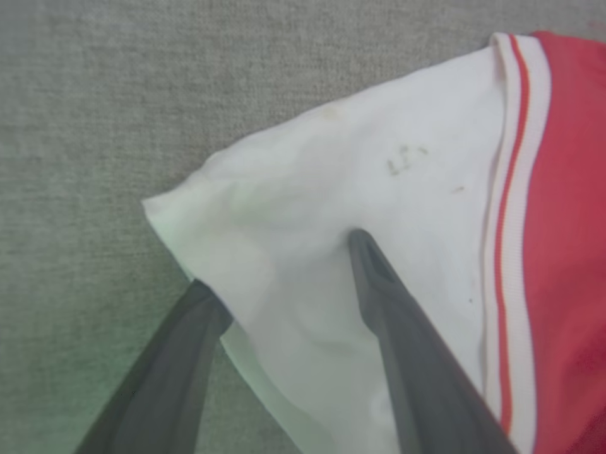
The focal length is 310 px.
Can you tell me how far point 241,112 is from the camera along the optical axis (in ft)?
0.293

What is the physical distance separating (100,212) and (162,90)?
1.48 inches

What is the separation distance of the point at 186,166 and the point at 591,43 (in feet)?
0.536

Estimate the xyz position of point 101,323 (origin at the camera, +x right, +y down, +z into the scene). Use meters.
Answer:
(-0.058, 0.028, 0.090)

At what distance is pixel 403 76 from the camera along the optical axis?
100 millimetres

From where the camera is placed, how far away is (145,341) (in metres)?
0.094

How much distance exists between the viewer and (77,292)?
8.7 centimetres

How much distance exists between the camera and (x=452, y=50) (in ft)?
0.338

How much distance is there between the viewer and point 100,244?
86 mm

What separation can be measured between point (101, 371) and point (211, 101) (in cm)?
8.6

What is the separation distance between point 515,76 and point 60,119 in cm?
14.5

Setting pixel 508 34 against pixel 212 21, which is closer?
pixel 212 21

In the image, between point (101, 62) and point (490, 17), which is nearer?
point (101, 62)

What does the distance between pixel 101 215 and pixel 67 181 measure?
12 millimetres

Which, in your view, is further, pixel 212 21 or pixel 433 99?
pixel 433 99

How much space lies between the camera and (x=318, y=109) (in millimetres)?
94

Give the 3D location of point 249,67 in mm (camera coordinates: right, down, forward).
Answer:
(-16, -46, 88)

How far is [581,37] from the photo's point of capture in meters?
0.116

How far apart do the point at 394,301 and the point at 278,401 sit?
5.8 cm

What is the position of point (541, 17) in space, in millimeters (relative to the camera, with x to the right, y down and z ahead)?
(92, -81, 110)

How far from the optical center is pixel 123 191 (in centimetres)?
8.5
